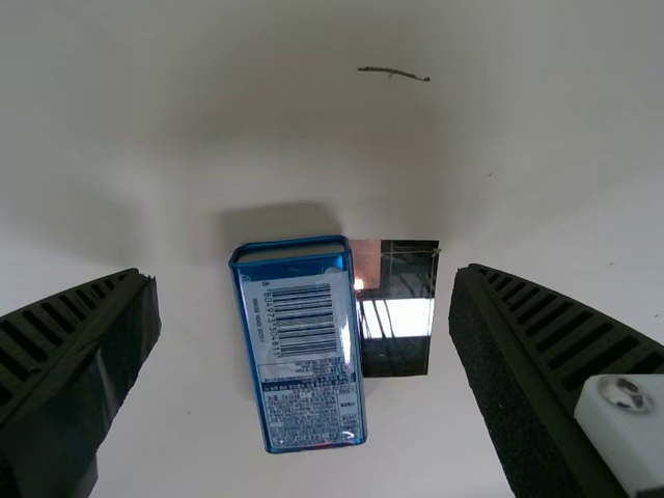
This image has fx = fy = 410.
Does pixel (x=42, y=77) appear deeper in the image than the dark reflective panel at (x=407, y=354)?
No.
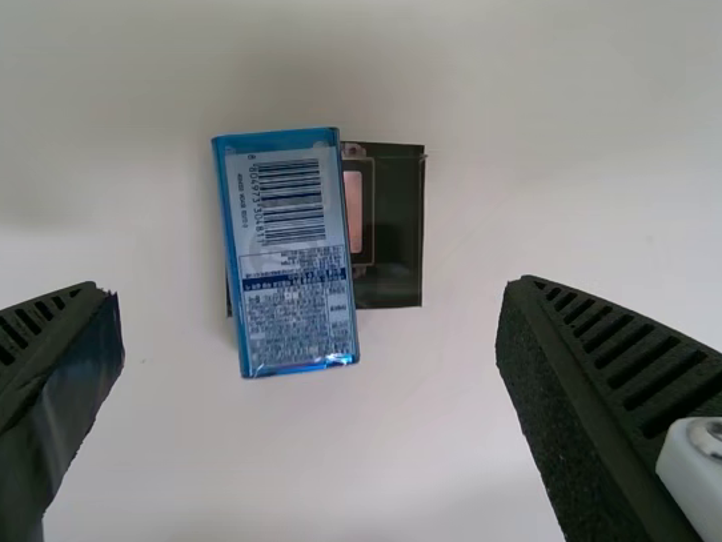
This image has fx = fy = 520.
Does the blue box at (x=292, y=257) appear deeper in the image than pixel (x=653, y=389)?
Yes.
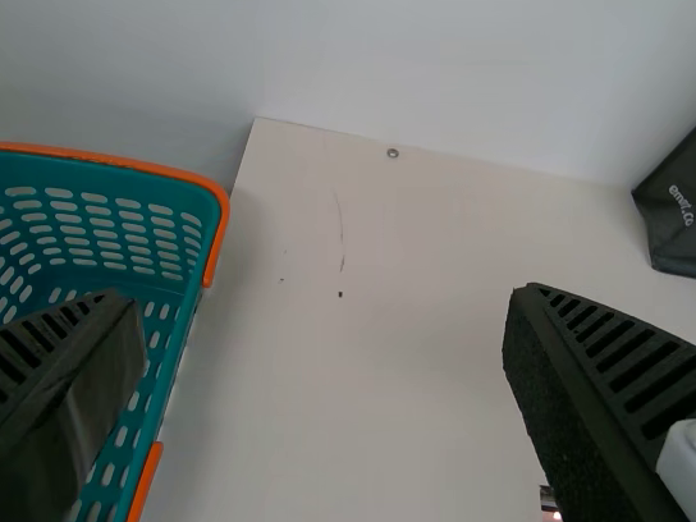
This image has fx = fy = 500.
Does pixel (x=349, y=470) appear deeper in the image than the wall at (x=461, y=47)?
No.
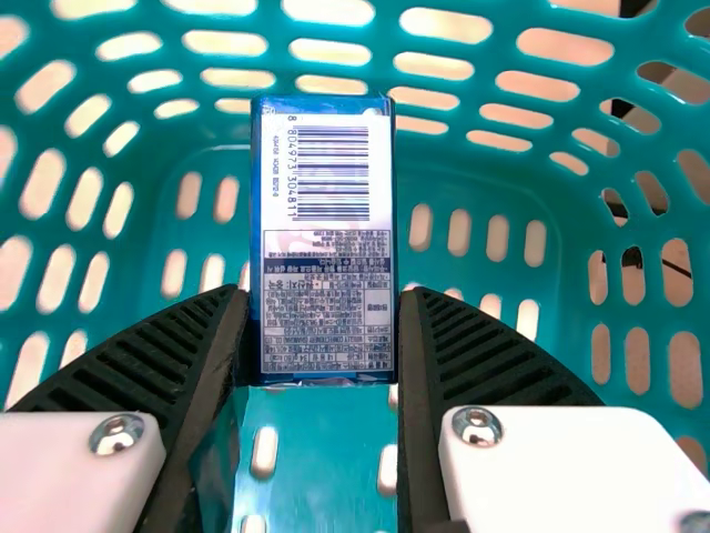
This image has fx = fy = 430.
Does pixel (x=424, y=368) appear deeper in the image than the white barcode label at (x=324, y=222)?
No.
